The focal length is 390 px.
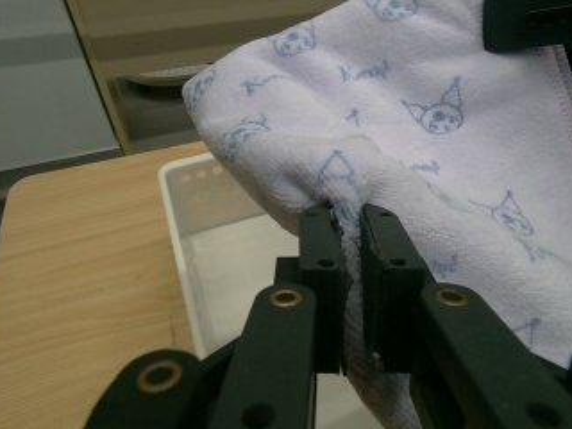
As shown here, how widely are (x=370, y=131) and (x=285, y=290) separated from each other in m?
0.121

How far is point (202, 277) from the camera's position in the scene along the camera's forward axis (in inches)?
14.30

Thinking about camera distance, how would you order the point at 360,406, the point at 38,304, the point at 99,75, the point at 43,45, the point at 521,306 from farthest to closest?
1. the point at 99,75
2. the point at 43,45
3. the point at 38,304
4. the point at 360,406
5. the point at 521,306

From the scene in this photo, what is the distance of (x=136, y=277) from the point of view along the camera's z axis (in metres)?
0.368

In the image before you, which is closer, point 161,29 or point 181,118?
point 161,29

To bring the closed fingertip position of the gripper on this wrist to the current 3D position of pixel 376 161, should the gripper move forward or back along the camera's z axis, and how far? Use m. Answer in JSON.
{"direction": "forward", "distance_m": 0.021}

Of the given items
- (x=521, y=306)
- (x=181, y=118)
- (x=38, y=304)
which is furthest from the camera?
(x=181, y=118)

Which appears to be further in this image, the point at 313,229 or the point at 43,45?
the point at 43,45

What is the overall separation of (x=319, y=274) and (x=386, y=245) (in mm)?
18

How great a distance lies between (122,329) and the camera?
12.97 inches

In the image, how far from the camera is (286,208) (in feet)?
0.449

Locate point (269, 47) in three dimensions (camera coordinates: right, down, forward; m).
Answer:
(-0.008, -0.079, 0.183)

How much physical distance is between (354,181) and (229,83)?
0.083 m

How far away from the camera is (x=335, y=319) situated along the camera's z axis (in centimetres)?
8.0

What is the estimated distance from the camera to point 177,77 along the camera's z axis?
179.9 cm

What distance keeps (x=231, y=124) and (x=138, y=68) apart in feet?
4.403

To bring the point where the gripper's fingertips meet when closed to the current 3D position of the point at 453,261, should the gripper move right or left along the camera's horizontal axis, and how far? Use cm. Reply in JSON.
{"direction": "right", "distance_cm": 3.8}

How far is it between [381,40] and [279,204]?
107mm

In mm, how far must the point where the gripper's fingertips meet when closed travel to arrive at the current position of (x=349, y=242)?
4

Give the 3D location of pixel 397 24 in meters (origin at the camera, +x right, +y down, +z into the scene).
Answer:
(0.055, -0.094, 0.187)

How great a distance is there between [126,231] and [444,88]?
344 mm

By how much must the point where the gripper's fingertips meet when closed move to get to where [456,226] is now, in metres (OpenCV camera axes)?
(0.041, -0.004, 0.012)

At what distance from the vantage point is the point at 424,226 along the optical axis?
12.4 cm

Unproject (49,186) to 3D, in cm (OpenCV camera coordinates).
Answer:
(-27.9, -3.3, 47.0)

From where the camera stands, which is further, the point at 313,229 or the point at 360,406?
the point at 360,406

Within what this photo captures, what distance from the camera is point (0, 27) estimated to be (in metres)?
1.094

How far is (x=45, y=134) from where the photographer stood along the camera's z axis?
1314 mm
